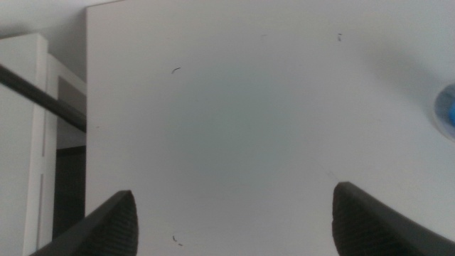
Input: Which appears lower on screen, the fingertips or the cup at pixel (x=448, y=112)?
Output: the fingertips
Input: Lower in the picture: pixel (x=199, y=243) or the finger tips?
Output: pixel (x=199, y=243)
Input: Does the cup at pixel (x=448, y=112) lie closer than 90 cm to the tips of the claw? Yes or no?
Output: yes
